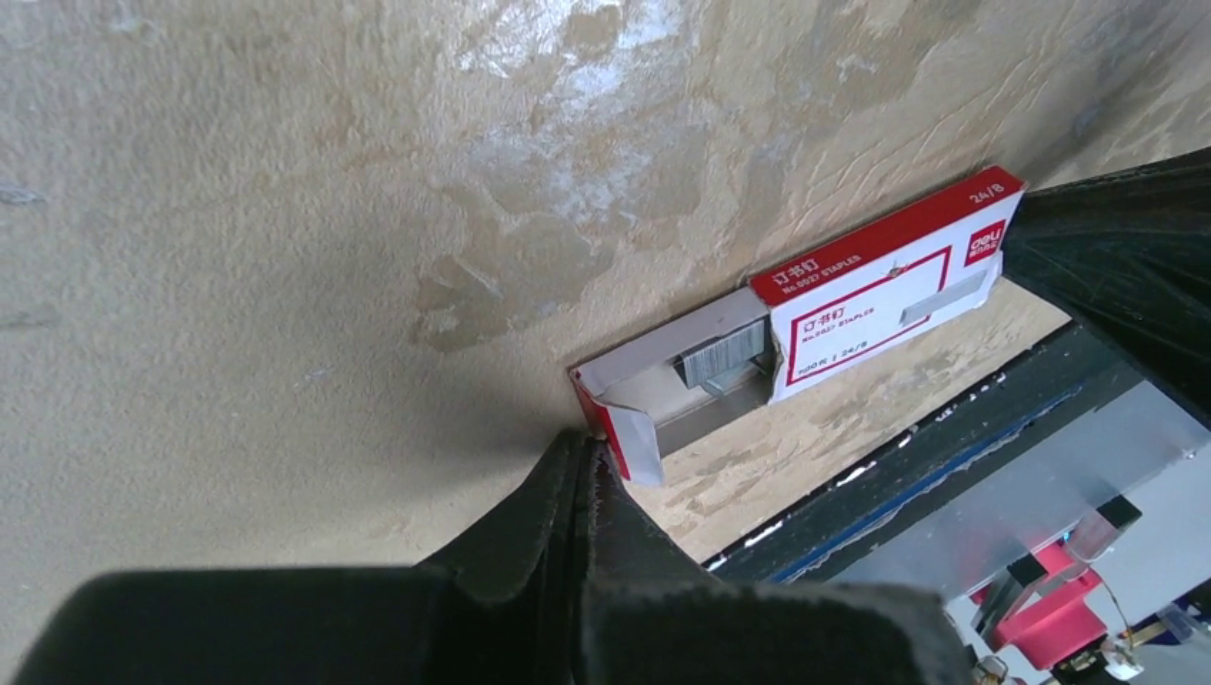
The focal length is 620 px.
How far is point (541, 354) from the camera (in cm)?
12.4
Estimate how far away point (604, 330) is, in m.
0.127
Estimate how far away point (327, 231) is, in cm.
8.7
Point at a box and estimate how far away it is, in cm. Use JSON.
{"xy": [851, 298], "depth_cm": 13.8}
